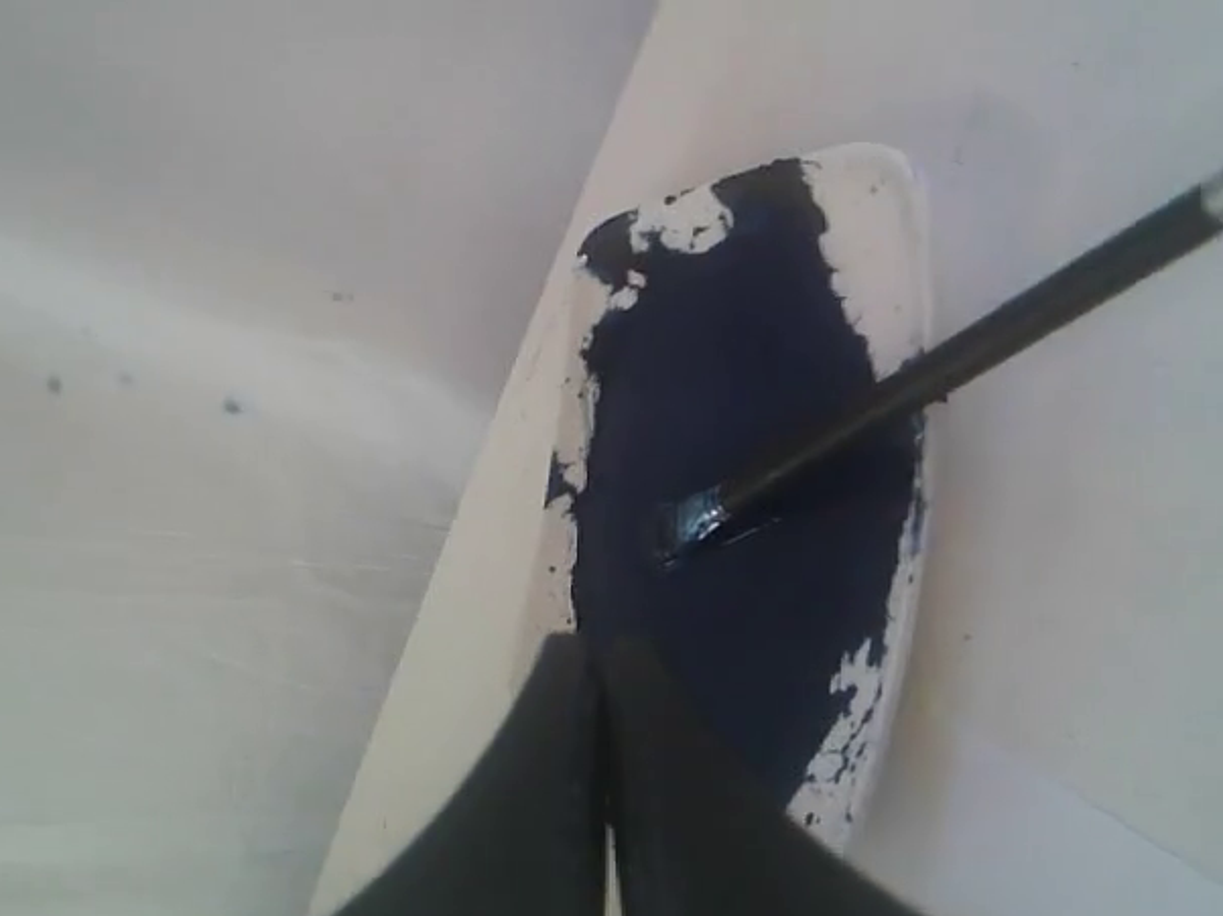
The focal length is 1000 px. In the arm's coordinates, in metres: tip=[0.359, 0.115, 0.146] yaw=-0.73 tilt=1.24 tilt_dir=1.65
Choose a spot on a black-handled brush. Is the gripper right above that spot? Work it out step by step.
Black-handled brush: at (1195, 218)
Going straight down, the gripper lands: right of the picture
Gap right in the picture ≈ 0.021 m (measured parallel to the ground, though from here the point appears left of the landing spot)
Gap up in the picture ≈ 0.091 m
Picture right, in the arm's axes = (cos(yaw), sin(yaw)) = (cos(-0.73), sin(-0.73)) = (0.745, -0.667)
Picture up, in the arm's axes = (-sin(yaw), cos(yaw)) = (0.667, 0.745)
Move = gap right × picture right + gap up × picture up = 0.021 × (0.745, -0.667) + 0.091 × (0.667, 0.745) = (0.076, 0.054) m
Target = tip + move = (0.359, 0.115) + (0.076, 0.054) = (0.435, 0.169) m
Distance to move = √(0.076² + 0.054²) = 0.093 m
Lined up (within 0.02 m)? 0.093 ≥ 0.02, so no
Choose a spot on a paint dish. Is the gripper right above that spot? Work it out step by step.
Paint dish: at (742, 303)
Going straight down, the gripper lands: right of the picture
Gap right in the picture ≈ -0.166 m
Gap up in the picture ≈ 0.174 m
Picture right, in the arm's axes = (cos(yaw), sin(yaw)) = (cos(-0.73), sin(-0.73)) = (0.745, -0.667)
Picture up, in the arm's axes = (-sin(yaw), cos(yaw)) = (0.667, 0.745)
Move = gap right × picture right + gap up × picture up = -0.166 × (0.745, -0.667) + 0.174 × (0.667, 0.745) = (-0.008, 0.240) m
Target = tip + move = (0.359, 0.115) + (-0.008, 0.240) = (0.351, 0.355) m
Distance to move = √((-0.008)² + 0.240²) = 0.240 m
Lined up (within 0.02 m)? 0.240 ≥ 0.02, so no
